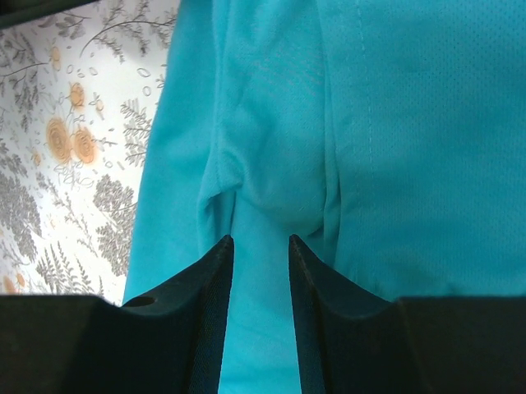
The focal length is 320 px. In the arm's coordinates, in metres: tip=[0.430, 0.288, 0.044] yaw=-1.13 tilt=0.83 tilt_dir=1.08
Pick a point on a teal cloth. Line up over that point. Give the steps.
Teal cloth: at (357, 126)
Spot straight below the gripper: (281, 230)
Gap right in the image ≈ 0.038 m
Gap up in the image ≈ 0.053 m
Image right, in the arm's axes = (cos(yaw), sin(yaw)) = (cos(-1.13), sin(-1.13)) = (0.427, -0.904)
Image up, in the arm's axes = (-sin(yaw), cos(yaw)) = (0.904, 0.427)
Move = gap right × image right + gap up × image up = 0.038 × (0.427, -0.904) + 0.053 × (0.904, 0.427) = (0.064, -0.012) m
Goal = tip + move = (0.430, 0.288) + (0.064, -0.012) = (0.494, 0.276) m
Length of the move = √(0.064² + (-0.012)²) = 0.065 m
Lined up before the move (within 0.02 m)? 0.065 ≥ 0.02, so no
